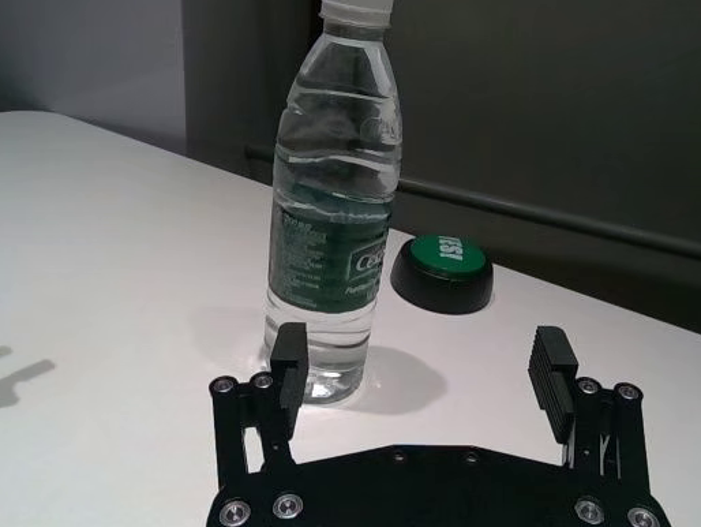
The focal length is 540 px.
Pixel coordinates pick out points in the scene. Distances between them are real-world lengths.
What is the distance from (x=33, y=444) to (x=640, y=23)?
896 millimetres

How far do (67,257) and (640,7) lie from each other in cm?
82.0

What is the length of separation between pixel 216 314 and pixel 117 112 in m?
0.451

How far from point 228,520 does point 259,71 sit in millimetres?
829

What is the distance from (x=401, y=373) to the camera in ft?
1.180

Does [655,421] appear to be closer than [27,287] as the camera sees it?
Yes

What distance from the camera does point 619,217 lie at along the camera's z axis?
908mm

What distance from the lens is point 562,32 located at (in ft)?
2.692

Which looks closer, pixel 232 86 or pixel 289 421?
pixel 289 421

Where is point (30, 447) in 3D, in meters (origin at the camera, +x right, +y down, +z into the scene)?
(-0.161, 0.092, 0.277)

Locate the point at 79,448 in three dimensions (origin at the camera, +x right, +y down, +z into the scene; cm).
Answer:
(-13.7, 9.4, 27.9)

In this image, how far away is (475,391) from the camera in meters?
0.350

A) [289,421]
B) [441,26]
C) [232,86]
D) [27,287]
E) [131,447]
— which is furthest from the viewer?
[441,26]

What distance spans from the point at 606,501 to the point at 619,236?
27.50 inches

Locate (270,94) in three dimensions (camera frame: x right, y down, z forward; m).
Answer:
(-0.131, -0.278, 0.904)

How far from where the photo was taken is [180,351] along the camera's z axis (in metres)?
0.355

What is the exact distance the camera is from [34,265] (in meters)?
0.425

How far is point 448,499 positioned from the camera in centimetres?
10.3

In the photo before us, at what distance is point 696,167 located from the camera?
2.718ft

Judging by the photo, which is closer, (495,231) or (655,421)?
(655,421)

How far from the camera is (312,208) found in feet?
0.857

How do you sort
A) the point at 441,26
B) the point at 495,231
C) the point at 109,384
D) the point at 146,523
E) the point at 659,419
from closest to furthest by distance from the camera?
the point at 146,523 < the point at 109,384 < the point at 659,419 < the point at 441,26 < the point at 495,231

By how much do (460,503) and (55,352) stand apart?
0.314m
